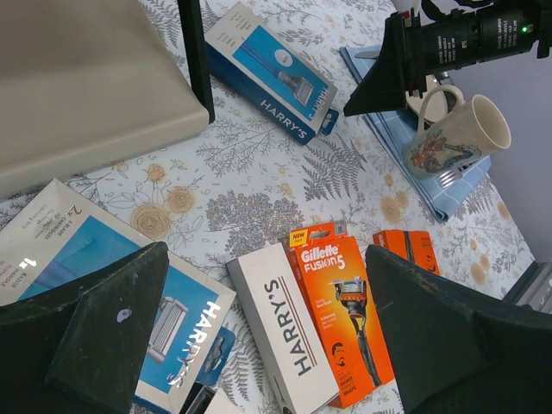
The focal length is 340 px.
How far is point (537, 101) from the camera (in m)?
0.679
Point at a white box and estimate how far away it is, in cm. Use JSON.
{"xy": [299, 374], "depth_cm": 32.7}
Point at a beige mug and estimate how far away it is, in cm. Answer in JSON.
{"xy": [474, 131], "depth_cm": 48.4}
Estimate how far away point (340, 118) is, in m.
0.548
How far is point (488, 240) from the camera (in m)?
0.651
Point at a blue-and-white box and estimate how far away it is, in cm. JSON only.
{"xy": [247, 56], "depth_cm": 44.0}
